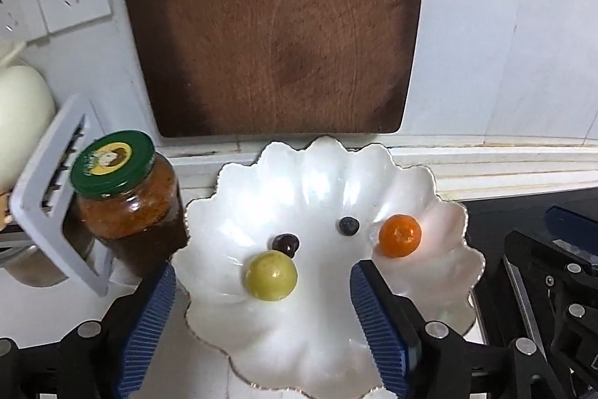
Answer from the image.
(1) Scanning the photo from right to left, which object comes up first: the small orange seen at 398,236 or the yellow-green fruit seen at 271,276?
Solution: the small orange
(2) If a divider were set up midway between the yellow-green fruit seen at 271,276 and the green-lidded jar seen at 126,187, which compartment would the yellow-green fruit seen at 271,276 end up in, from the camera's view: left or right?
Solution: right
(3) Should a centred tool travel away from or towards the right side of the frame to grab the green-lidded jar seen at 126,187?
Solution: away from
